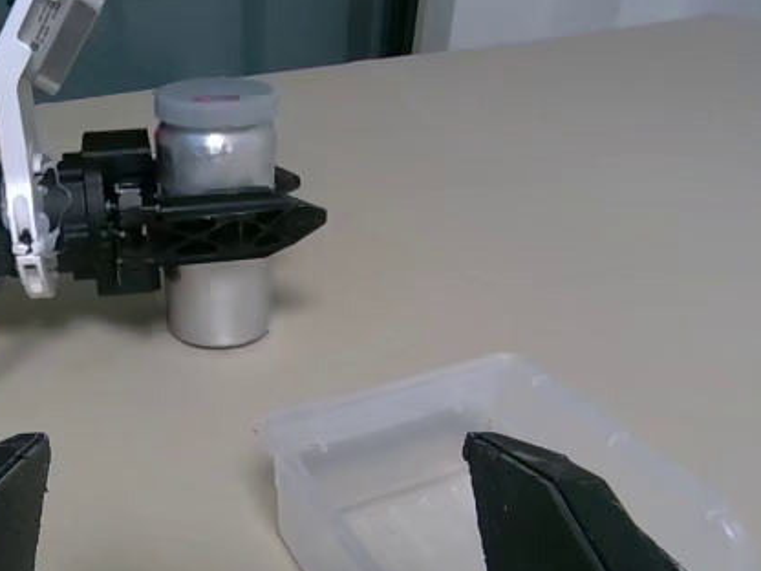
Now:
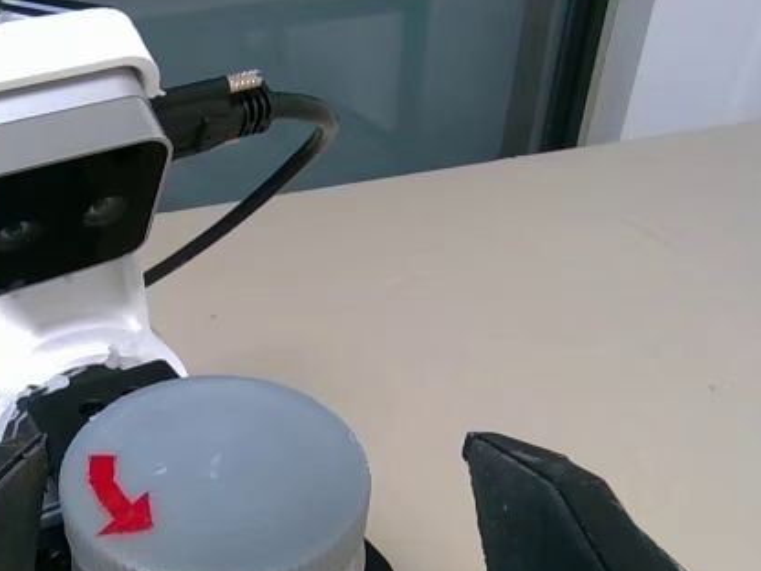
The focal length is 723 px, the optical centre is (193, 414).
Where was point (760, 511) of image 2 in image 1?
[600, 242]
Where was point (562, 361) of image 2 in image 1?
[433, 174]
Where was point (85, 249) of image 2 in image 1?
out of view
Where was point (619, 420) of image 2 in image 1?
[486, 203]
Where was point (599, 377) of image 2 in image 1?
[464, 181]
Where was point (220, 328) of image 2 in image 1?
hidden
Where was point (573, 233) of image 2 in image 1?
[425, 101]
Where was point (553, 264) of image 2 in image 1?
[412, 120]
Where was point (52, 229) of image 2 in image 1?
out of view
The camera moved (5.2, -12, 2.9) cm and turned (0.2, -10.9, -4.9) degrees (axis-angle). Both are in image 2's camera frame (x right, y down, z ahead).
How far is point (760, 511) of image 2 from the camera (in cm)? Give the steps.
Match in image 1: (600, 242)
Lens distortion: too large to triangulate
Estimated depth ~ 33.2 cm
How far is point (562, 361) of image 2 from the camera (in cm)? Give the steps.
Match in image 1: (433, 174)
Lens distortion: small
Without the rotation = (433, 174) rotated by (-0.2, 10.9, 4.9) degrees = (620, 185)
Parallax in y = 185 - 361 = -176 px
Pixels from centre = 185 - 414 = -229 px
Depth = (focal length * move down - pixels from centre * move ahead) / parallax = (723 * (-12) - (-229) * 2.9) / (-176) = (-8676 - (-664.1)) / (-176) = -8011.9 / (-176) = 45.5 cm
